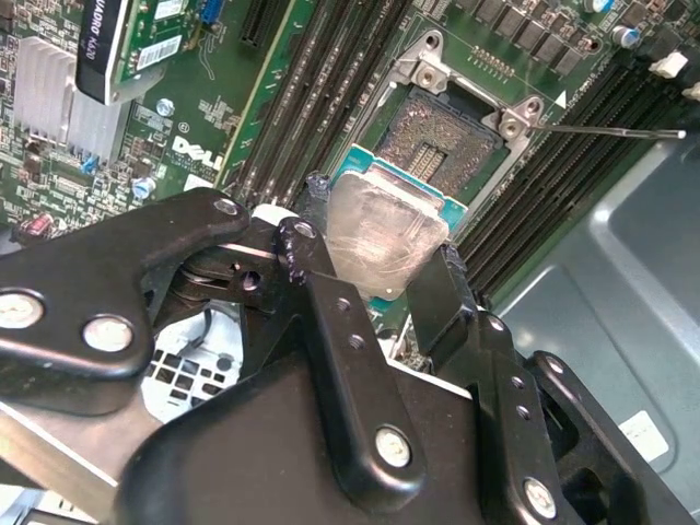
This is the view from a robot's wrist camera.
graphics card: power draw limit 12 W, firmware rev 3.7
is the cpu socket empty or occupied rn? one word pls Empty
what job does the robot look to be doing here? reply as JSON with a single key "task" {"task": "installing or removing a CPU on a motherboard"}
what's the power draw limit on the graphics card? The graphics card's power draw limit is 12 W.
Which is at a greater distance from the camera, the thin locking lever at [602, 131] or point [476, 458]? the thin locking lever at [602, 131]
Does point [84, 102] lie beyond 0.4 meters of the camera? nope
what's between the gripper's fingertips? a CPU with a metal lid
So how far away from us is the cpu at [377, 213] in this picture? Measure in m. around 0.141 meters
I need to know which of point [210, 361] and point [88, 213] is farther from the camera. point [210, 361]
